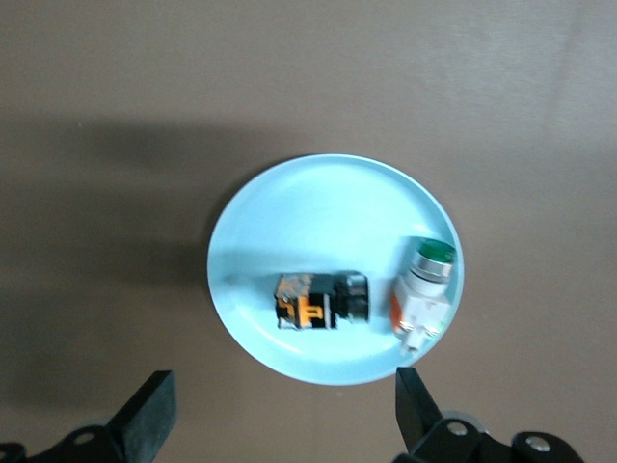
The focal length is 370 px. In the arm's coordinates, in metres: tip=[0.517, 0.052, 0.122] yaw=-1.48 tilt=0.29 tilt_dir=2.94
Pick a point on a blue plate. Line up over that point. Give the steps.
Blue plate: pixel (318, 213)
Spot straight below the gripper: (311, 258)
Error right in the picture ~ 0.006 m
Error up in the picture ~ 0.036 m
Picture right, in the arm's axes = (cos(yaw), sin(yaw)) = (cos(-1.48), sin(-1.48)) = (0.091, -0.996)
Picture up, in the arm's axes = (-sin(yaw), cos(yaw)) = (0.996, 0.091)
Move = error right * picture right + error up * picture up = 0.006 * (0.091, -0.996) + 0.036 * (0.996, 0.091) = (0.036, -0.003) m
Target = tip + move = (0.517, 0.052) + (0.036, -0.003) = (0.553, 0.049) m
Distance to move = sqrt(0.036**2 + (-0.003)**2) = 0.036 m
Lined up already (within 0.02 m)? 0.036 >= 0.02, so no
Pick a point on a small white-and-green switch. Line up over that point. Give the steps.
Small white-and-green switch: pixel (424, 290)
Spot straight below the gripper: (311, 258)
Error right in the picture ~ 0.079 m
Error up in the picture ~ -0.009 m
Picture right, in the arm's axes = (cos(yaw), sin(yaw)) = (cos(-1.48), sin(-1.48)) = (0.091, -0.996)
Picture up, in the arm's axes = (-sin(yaw), cos(yaw)) = (0.996, 0.091)
Move = error right * picture right + error up * picture up = 0.079 * (0.091, -0.996) + (-0.009) * (0.996, 0.091) = (-0.002, -0.080) m
Target = tip + move = (0.517, 0.052) + (-0.002, -0.080) = (0.515, -0.028) m
Distance to move = sqrt((-0.002)**2 + (-0.080)**2) = 0.080 m
Lined up already (within 0.02 m)? 0.080 >= 0.02, so no
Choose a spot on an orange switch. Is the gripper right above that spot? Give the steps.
Orange switch: pixel (313, 300)
Spot straight below the gripper: (311, 258)
Error right in the picture ~ 0.005 m
Error up in the picture ~ -0.016 m
Picture right, in the arm's axes = (cos(yaw), sin(yaw)) = (cos(-1.48), sin(-1.48)) = (0.091, -0.996)
Picture up, in the arm's axes = (-sin(yaw), cos(yaw)) = (0.996, 0.091)
Move = error right * picture right + error up * picture up = 0.005 * (0.091, -0.996) + (-0.016) * (0.996, 0.091) = (-0.015, -0.006) m
Target = tip + move = (0.517, 0.052) + (-0.015, -0.006) = (0.502, 0.046) m
Distance to move = sqrt((-0.015)**2 + (-0.006)**2) = 0.016 m
Lined up (within 0.02 m)? 0.016 < 0.02, so yes
